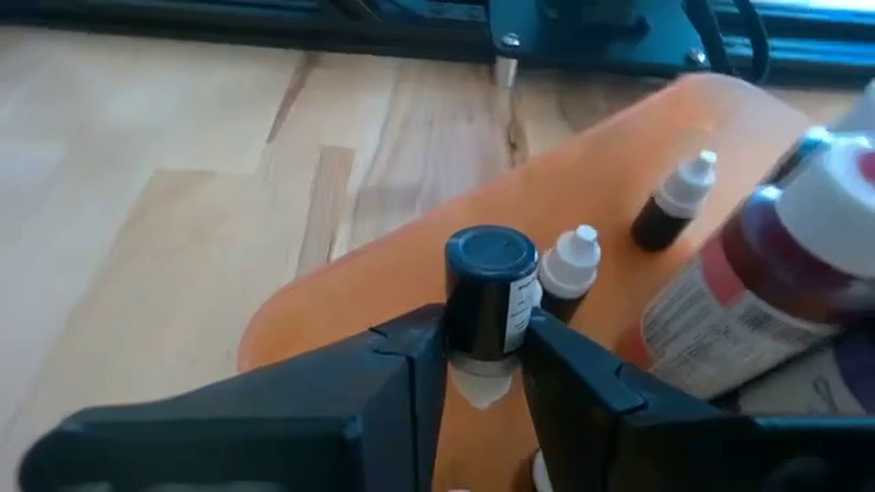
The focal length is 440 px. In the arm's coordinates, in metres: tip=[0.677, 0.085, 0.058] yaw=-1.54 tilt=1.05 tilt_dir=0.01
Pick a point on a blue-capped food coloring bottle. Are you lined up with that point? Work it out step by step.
Blue-capped food coloring bottle: at (487, 294)
Where the gripper would land if it went straight down: (489, 321)
Error right in the picture ≈ -0.003 m
Error up in the picture ≈ -0.009 m (measured parallel to the ground, though from here the point appears above the landing spot)
Picture right, in the arm's axes = (cos(yaw), sin(yaw)) = (cos(-1.54), sin(-1.54)) = (0.031, -1.000)
Picture up, in the arm's axes = (-sin(yaw), cos(yaw)) = (1.000, 0.031)
Move = error right * picture right + error up * picture up = -0.003 * (0.031, -1.000) + (-0.009) * (1.000, 0.031) = (-0.009, 0.003) m
Target = tip + move = (0.677, 0.085) + (-0.009, 0.003) = (0.668, 0.088) m
Length of the move = sqrt((-0.009)^2 + 0.003^2) = 0.009 m
Lined up (within 0.02 m)? 0.009 < 0.02, so yes
